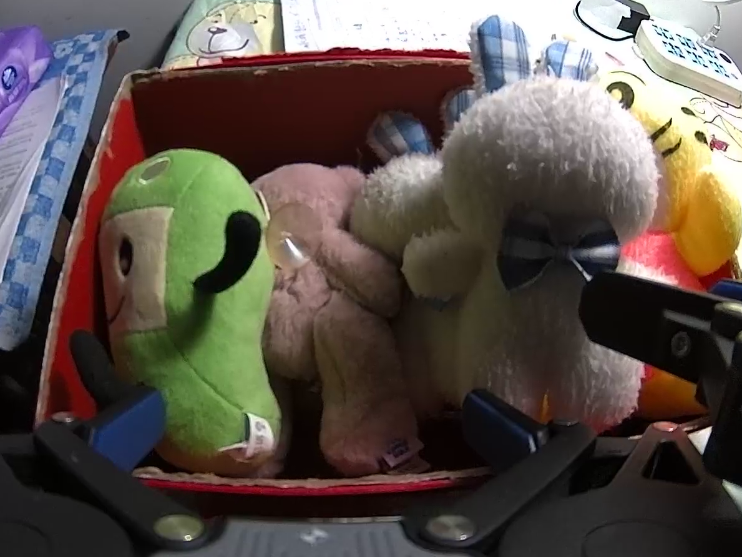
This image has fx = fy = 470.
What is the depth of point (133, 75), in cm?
20.4
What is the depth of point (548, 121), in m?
0.116
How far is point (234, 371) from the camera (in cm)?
15.7
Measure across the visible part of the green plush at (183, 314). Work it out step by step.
Actual size ≈ 6.1 cm
Opposite edges: (108, 323), (268, 306)
Size in the image = √((268 − 108)² + (323 − 306)²) = 161 px
